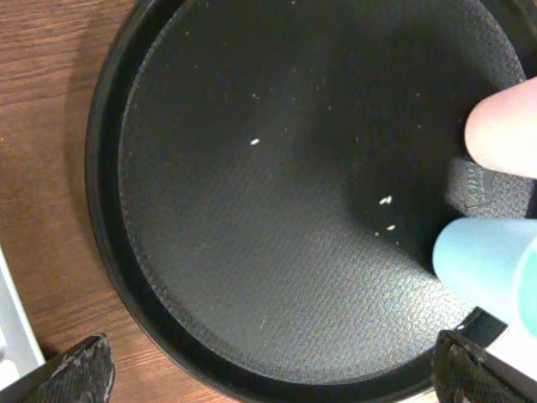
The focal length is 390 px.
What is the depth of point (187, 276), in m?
0.277
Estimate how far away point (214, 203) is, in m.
0.274
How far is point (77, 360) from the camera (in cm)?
7.9
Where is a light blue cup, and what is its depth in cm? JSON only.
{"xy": [502, 258], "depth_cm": 23.5}
